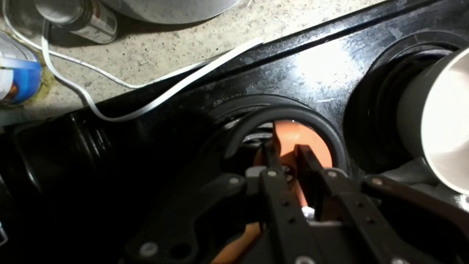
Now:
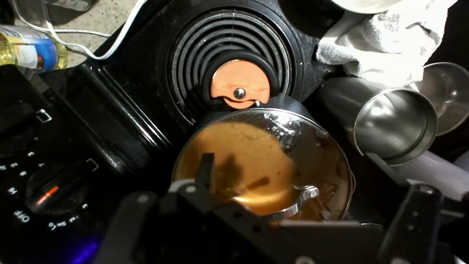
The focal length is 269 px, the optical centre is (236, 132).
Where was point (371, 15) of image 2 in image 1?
[455, 192]
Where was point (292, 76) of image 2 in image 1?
hidden
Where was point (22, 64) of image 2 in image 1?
out of view
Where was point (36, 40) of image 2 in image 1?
[20, 63]
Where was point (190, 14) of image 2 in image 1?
[242, 101]
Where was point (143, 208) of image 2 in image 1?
on the gripper
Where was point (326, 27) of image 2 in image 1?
[382, 166]
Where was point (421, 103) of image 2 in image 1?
out of view
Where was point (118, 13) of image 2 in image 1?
[145, 62]
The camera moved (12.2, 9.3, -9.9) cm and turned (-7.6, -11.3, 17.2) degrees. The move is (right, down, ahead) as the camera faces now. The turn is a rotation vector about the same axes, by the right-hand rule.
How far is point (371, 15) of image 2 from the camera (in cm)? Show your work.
In image 1: (455, 192)
Lens distortion: small
With the camera's turn undone = (455, 192) rotated by (7.6, 11.3, -17.2) degrees = (564, 75)
Disparity in x = 564 − 371 = 193 px
Pixels from centre = 564 − 236 = 328 px
Depth = (focal length × move right − pixels from centre × move ahead) / disparity = (269 × 12.2 − 328 × (-9.9)) / 193 = (3281.8 − (-3247.2)) / 193 = 6529 / 193 = 33.8 cm
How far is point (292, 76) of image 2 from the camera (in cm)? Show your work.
In image 1: hidden, so can't triangulate
Depth by eye ≈ 43.3 cm
